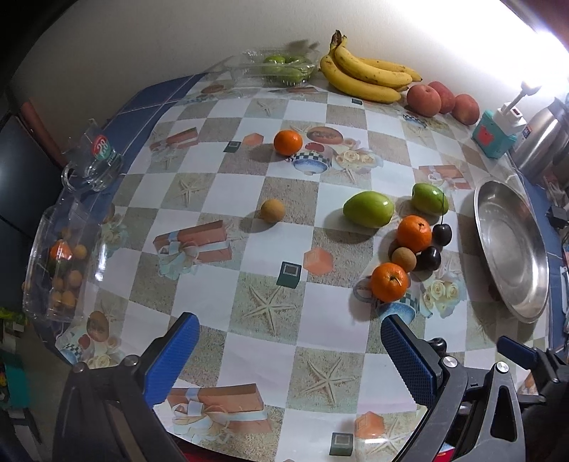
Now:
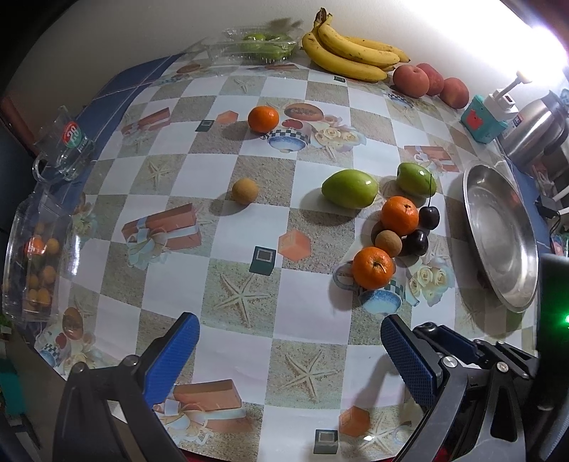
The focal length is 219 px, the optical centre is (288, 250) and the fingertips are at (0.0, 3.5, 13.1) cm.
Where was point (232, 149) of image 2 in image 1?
[259, 170]
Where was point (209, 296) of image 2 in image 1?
[237, 306]
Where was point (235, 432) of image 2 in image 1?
[255, 433]
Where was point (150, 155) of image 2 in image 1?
[180, 172]
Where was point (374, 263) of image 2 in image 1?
[391, 277]
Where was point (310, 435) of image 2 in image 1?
[327, 437]
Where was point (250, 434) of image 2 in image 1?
[270, 435]
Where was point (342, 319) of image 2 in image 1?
[361, 329]
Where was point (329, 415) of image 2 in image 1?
[346, 419]
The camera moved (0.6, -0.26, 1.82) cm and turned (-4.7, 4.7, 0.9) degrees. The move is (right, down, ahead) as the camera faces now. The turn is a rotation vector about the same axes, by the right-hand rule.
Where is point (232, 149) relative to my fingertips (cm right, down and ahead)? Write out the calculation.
In image 1: (259, 170)
Lens distortion: too large to triangulate
Depth: about 22.8 cm
Right of the camera: about -6.5 cm
Down from the camera: about -11.7 cm
From the fingertips = (right, down, depth) - fingertips = (-6.5, -11.7, 22.8) - (0.0, 3.5, 13.1) = (-6.5, -15.2, 9.7) cm
Would the fingertips close on that exact spot? no
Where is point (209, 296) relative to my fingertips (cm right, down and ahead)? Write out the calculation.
In image 1: (237, 306)
Lens distortion: too large to triangulate
Depth: about 18.0 cm
Right of the camera: about -6.9 cm
Down from the camera: about 4.1 cm
From the fingertips = (right, down, depth) - fingertips = (-6.9, 4.1, 18.0) - (0.0, 3.5, 13.1) = (-6.9, 0.6, 4.9) cm
Would the fingertips close on that exact spot? no
